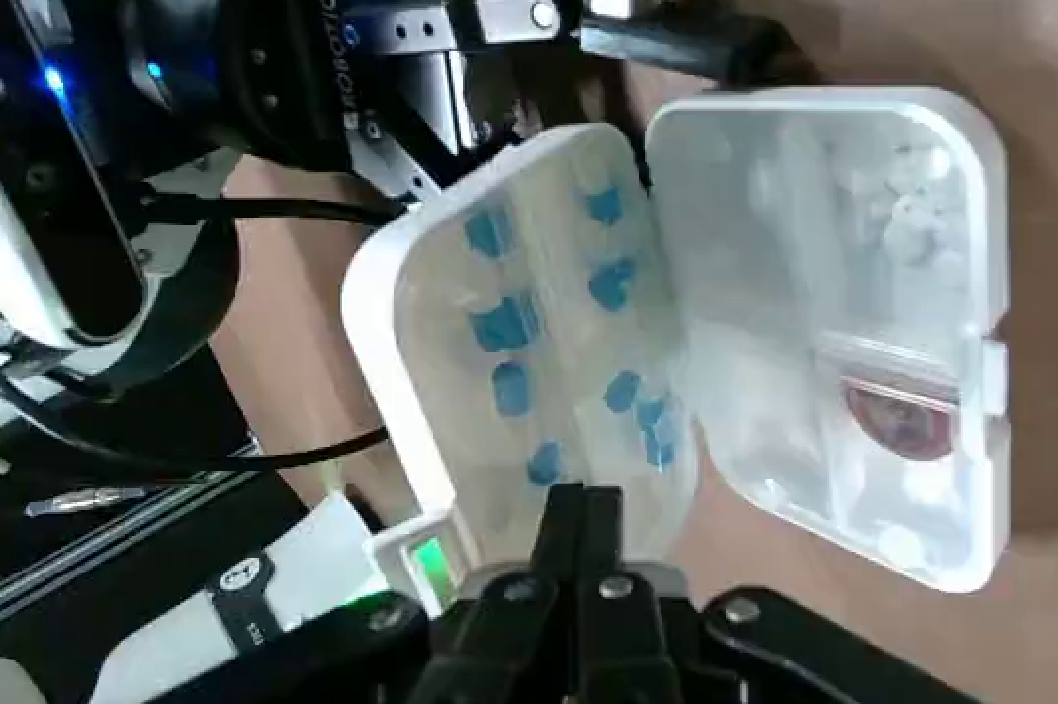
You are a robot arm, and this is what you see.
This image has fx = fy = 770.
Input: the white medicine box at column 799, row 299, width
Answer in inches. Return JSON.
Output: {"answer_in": 4.7}
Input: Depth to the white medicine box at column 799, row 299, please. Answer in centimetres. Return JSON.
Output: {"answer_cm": 16.8}
